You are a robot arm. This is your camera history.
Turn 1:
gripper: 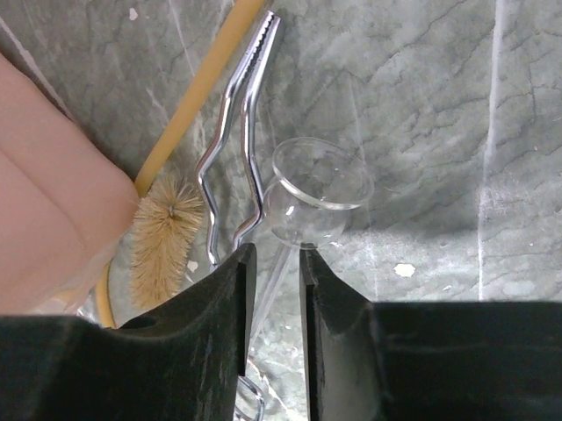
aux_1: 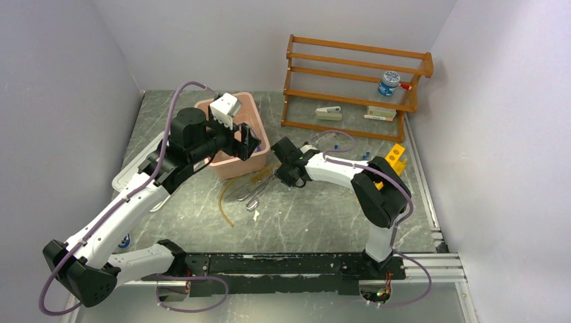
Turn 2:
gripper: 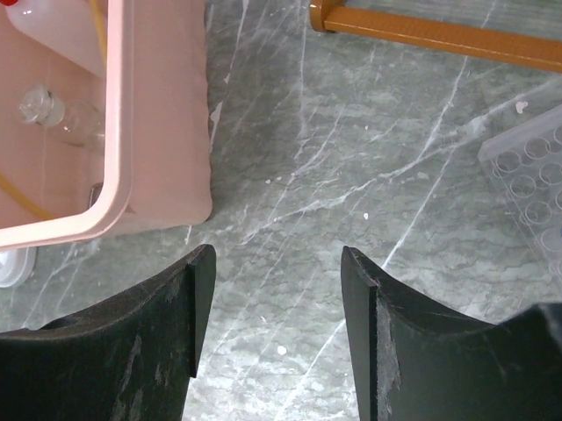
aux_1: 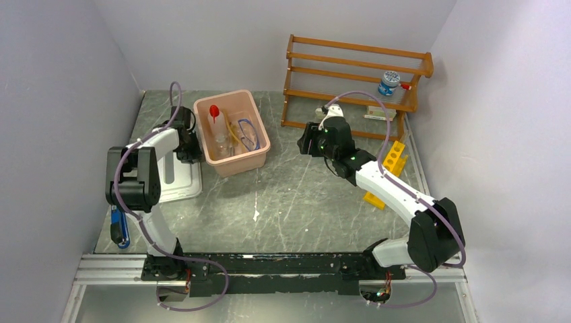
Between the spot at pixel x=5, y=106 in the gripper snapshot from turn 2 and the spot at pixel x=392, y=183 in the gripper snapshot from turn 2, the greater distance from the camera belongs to the spot at pixel x=5, y=106 in the gripper snapshot from turn 2.
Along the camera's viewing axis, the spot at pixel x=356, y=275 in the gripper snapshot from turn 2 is 11 cm out.
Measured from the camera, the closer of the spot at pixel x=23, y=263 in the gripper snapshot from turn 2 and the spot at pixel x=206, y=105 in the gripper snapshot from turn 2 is the spot at pixel x=206, y=105 in the gripper snapshot from turn 2.
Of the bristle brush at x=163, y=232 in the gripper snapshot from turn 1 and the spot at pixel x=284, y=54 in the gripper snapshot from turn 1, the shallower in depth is the spot at pixel x=284, y=54 in the gripper snapshot from turn 1.
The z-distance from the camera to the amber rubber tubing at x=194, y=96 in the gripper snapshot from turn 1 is 15 cm.
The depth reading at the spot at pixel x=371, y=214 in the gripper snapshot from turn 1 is 14 cm.
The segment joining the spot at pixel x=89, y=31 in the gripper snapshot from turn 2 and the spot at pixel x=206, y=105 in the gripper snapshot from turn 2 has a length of 14 cm.
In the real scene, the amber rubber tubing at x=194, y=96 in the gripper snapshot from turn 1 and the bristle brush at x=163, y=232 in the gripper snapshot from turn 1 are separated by 6 cm, point to point.
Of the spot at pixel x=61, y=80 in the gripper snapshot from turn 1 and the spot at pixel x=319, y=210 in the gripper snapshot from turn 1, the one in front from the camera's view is the spot at pixel x=319, y=210 in the gripper snapshot from turn 1.
